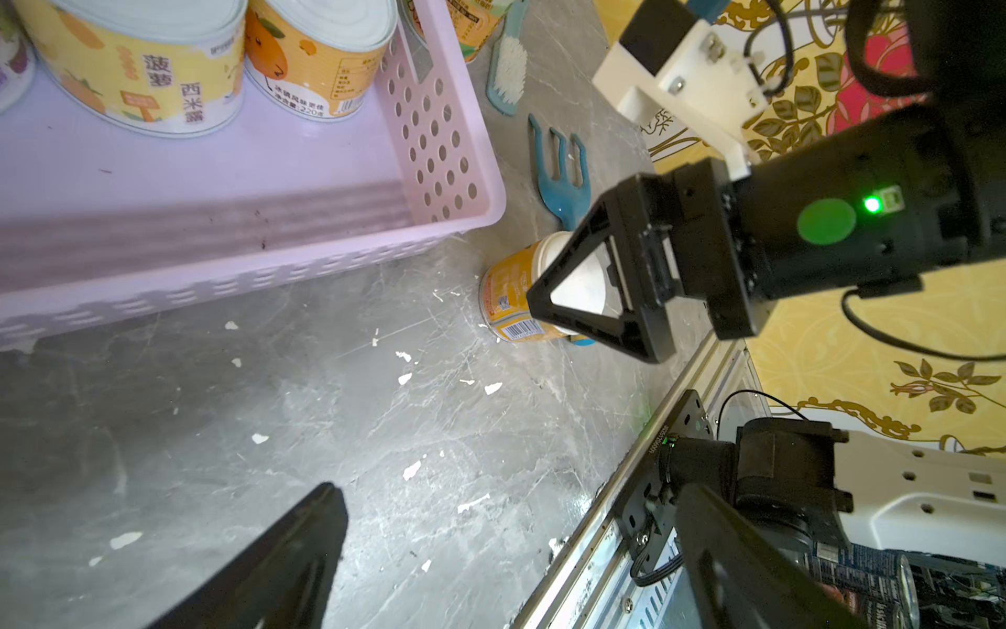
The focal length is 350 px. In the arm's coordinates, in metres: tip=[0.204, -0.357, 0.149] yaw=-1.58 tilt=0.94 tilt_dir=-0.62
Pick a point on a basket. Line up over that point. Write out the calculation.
Basket: pixel (141, 226)
Going straight down, the gripper lands at: (354, 449)
Offset right in the image ≈ -0.107 m
Offset up in the image ≈ 0.102 m
Image right, in the arm's axes = (cos(yaw), sin(yaw)) = (cos(-1.58), sin(-1.58)) = (-0.009, -1.000)
Image up, in the arm's axes = (-sin(yaw), cos(yaw)) = (1.000, -0.009)
Move = offset right × image right + offset up × image up = -0.107 × (-0.009, -1.000) + 0.102 × (1.000, -0.009) = (0.103, 0.106) m
Target = tip + move = (0.204, -0.357) + (0.103, 0.106) = (0.307, -0.251) m
Distance to move = √(0.103² + 0.106²) = 0.148 m
Lined up before moving (within 0.02 m)? 0.148 ≥ 0.02, so no
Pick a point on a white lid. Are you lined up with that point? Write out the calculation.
White lid: pixel (152, 20)
Going straight down, the gripper lands at: (354, 449)
Offset right in the image ≈ -0.106 m
Offset up in the image ≈ 0.156 m
Image right, in the arm's axes = (cos(yaw), sin(yaw)) = (cos(-1.58), sin(-1.58)) = (-0.009, -1.000)
Image up, in the arm's axes = (-sin(yaw), cos(yaw)) = (1.000, -0.009)
Move = offset right × image right + offset up × image up = -0.106 × (-0.009, -1.000) + 0.156 × (1.000, -0.009) = (0.157, 0.105) m
Target = tip + move = (0.204, -0.357) + (0.157, 0.105) = (0.361, -0.252) m
Distance to move = √(0.157² + 0.105²) = 0.189 m
Lined up (within 0.02 m)? 0.189 ≥ 0.02, so no
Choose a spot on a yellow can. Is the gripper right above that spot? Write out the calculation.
Yellow can: pixel (316, 44)
Going straight down, the gripper lands at: (354, 449)
Offset right in the image ≈ -0.053 m
Offset up in the image ≈ 0.189 m
Image right, in the arm's axes = (cos(yaw), sin(yaw)) = (cos(-1.58), sin(-1.58)) = (-0.009, -1.000)
Image up, in the arm's axes = (-sin(yaw), cos(yaw)) = (1.000, -0.009)
Move = offset right × image right + offset up × image up = -0.053 × (-0.009, -1.000) + 0.189 × (1.000, -0.009) = (0.189, 0.051) m
Target = tip + move = (0.204, -0.357) + (0.189, 0.051) = (0.393, -0.306) m
Distance to move = √(0.189² + 0.051²) = 0.196 m
Lined up (within 0.02 m)? 0.196 ≥ 0.02, so no
